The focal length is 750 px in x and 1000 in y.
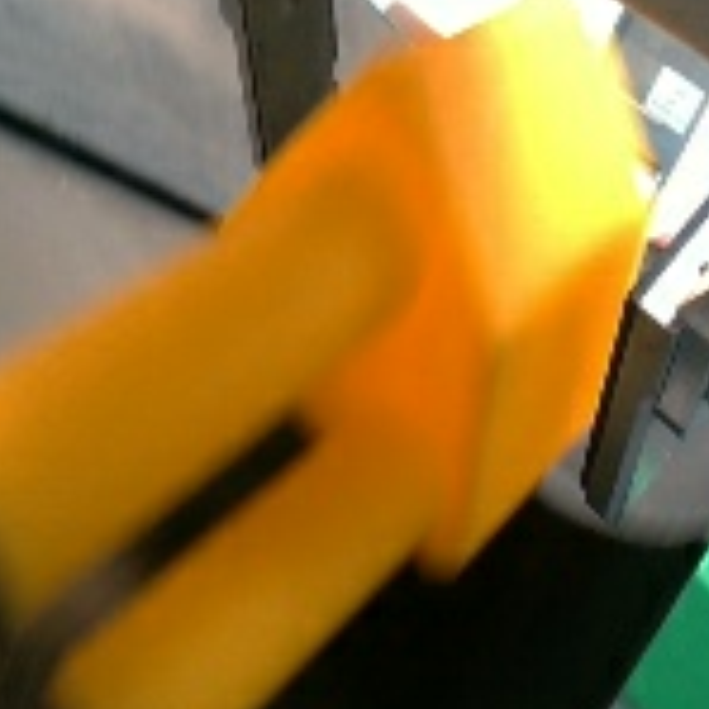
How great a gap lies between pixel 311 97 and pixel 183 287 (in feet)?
0.26

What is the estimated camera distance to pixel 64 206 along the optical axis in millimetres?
294

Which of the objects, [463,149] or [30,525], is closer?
[30,525]

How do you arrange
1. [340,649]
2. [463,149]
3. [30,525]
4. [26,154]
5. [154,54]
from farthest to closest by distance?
[154,54], [26,154], [340,649], [463,149], [30,525]

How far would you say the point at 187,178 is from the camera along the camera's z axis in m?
0.40

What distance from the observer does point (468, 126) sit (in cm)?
9.8

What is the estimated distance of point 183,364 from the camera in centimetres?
8.5

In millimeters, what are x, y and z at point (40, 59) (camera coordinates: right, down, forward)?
(-133, -93, 331)

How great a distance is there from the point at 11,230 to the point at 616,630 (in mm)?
207

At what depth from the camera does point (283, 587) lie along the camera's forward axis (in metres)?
0.10

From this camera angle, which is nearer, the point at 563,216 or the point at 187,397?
the point at 187,397

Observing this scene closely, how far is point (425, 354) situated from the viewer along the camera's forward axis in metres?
0.10

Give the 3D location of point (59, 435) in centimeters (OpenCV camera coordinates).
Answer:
(-3.0, 0.6, 7.9)

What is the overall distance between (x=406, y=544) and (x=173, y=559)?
59mm

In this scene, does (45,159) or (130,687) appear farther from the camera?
(45,159)

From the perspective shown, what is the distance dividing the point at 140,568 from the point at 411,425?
0.208ft

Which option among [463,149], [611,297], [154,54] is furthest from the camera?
[154,54]

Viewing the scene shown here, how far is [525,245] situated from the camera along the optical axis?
0.10m

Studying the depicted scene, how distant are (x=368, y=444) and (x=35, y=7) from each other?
0.935 feet

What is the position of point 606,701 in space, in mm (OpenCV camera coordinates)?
(46, 48, 131)

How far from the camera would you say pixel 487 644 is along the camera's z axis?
14.2 centimetres

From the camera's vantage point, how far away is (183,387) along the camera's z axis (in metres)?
0.08

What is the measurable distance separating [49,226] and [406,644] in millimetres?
186
